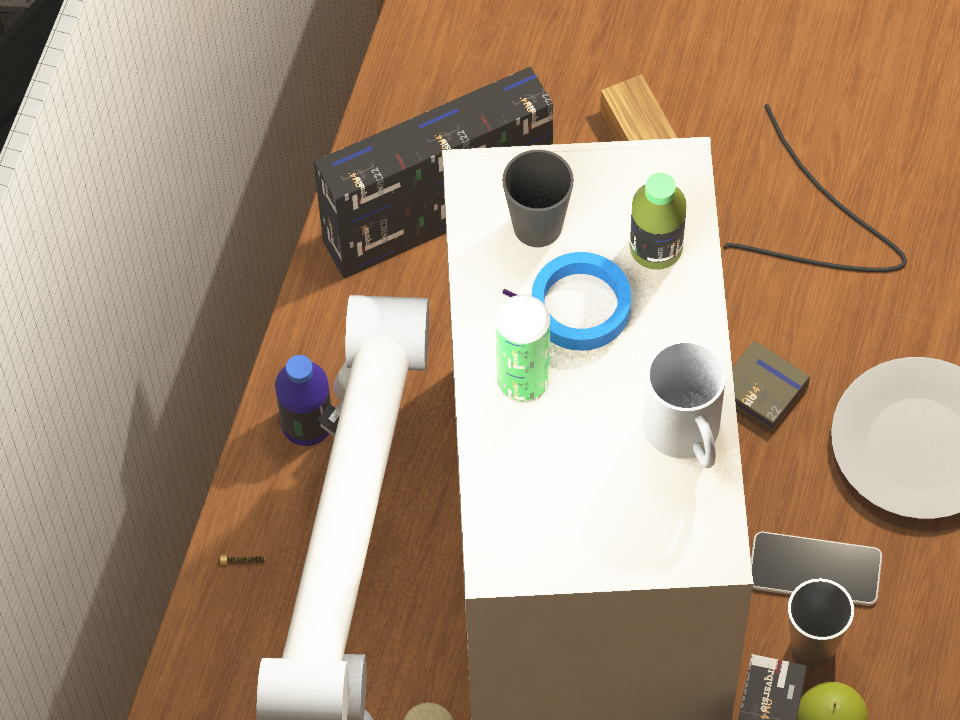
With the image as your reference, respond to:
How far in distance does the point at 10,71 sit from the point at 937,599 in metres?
1.45

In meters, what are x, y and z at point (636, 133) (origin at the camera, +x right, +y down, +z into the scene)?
(0.190, -0.275, 3.855)

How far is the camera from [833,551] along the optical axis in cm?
364.8

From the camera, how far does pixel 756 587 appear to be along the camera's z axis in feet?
11.91

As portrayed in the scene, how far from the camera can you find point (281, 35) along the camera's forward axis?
167.82 inches

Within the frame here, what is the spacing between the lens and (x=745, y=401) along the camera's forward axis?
12.191 feet

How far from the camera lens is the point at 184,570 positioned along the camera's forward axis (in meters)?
3.66

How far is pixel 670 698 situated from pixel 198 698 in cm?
56.9

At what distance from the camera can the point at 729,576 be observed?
3.09m

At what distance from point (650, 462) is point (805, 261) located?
74.4cm

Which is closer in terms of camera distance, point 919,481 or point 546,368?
point 546,368

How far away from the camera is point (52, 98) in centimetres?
330.6

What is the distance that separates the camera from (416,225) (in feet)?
12.48

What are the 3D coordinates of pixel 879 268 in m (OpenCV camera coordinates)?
(0.481, -0.110, 3.820)

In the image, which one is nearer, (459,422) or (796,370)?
(459,422)

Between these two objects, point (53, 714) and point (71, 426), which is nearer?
point (71, 426)

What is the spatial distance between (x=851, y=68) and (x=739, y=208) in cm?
24.8

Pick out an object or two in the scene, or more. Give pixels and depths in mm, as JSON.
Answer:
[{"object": "plate", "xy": [903, 436], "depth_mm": 3718}, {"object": "bolt", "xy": [240, 559], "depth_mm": 3653}]
